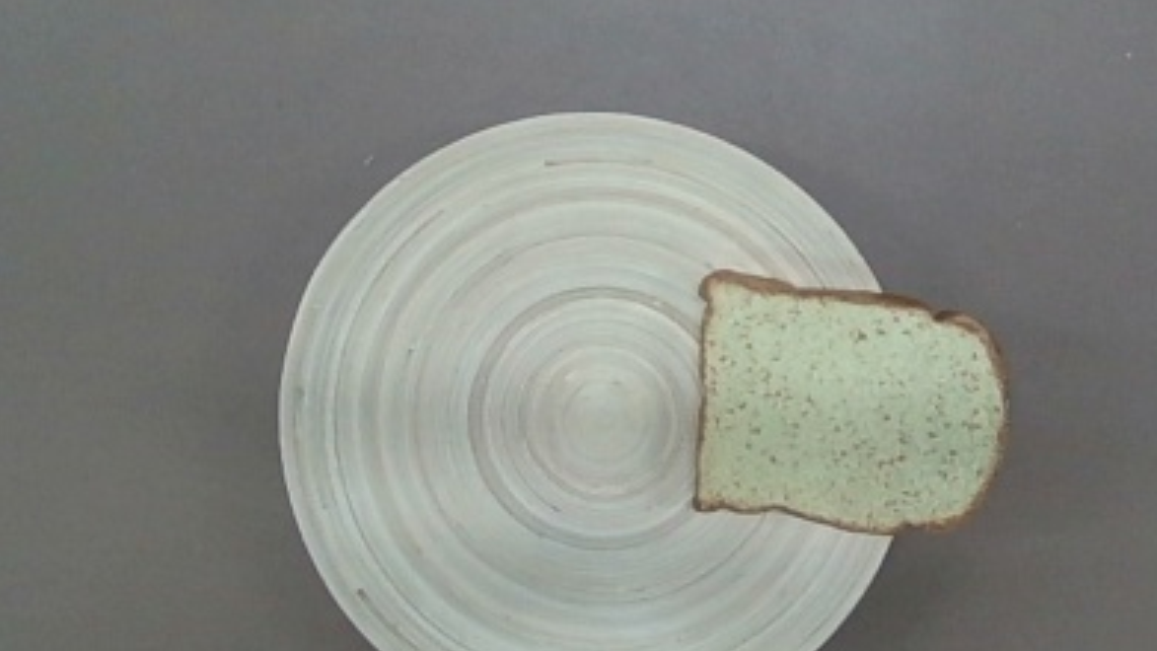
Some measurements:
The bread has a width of 139mm.
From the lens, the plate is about 562mm away.
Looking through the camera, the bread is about 521mm away.
